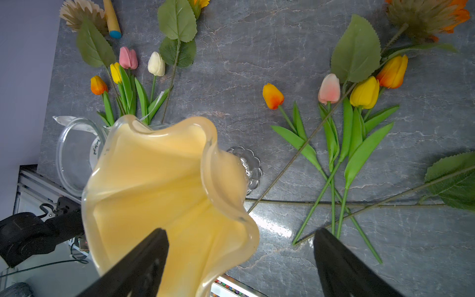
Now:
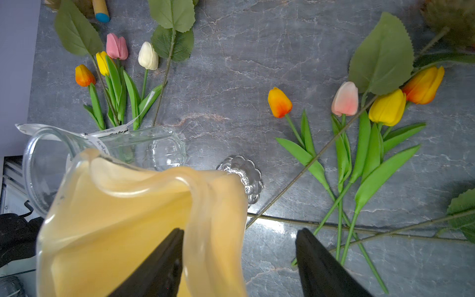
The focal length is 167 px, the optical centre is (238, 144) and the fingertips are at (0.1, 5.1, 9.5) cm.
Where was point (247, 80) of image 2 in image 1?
[244, 79]
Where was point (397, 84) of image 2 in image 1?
[369, 72]
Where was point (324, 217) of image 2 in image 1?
[319, 196]
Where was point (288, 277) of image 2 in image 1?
[290, 257]
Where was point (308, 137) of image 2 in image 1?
[300, 125]
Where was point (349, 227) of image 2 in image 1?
[342, 203]
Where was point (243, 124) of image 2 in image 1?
[242, 118]
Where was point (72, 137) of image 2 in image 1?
[100, 125]
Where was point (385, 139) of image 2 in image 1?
[366, 121]
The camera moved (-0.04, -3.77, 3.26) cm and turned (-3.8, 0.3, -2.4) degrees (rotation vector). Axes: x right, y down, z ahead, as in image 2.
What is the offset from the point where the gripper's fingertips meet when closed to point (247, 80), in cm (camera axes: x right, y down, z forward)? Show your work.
Same point in image 1: (244, 79)
Lens distortion: small, but non-square pixels can throw off triangulation
Depth by eye: about 29.6 cm
Right of the camera: about 1.6 cm
Down from the camera: about -10.6 cm
From the fingertips = (right, down, depth) - fingertips = (1.6, -10.6, 29.6) - (0.1, 5.1, 9.5) = (1.5, -15.7, 20.1) cm
Is that point where the fingertips would close? no
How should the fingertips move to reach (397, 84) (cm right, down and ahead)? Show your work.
Same point in image 1: (369, 72)
Lens distortion: small
Without the rotation = (369, 72) rotated by (3.8, -0.3, 2.4) degrees = (375, 65)
Shift in x = 375 - 397 = -22 px
Pixels from centre = 375 - 238 = 137 px
Depth = (focal length * move right - pixels from centre * move ahead) / shift = (167 * (-0.04) - 137 * 3.26) / (-22) = (-6.68 - 446.62) / (-22) = -453.3 / (-22) = 20.6 cm
Right of the camera: about 19.7 cm
Down from the camera: about -6.9 cm
From the fingertips = (right, down, depth) - fingertips = (19.7, -6.9, 20.6) - (0.1, 5.1, 9.5) = (19.6, -12.0, 11.1) cm
Is that point where the fingertips would close? no
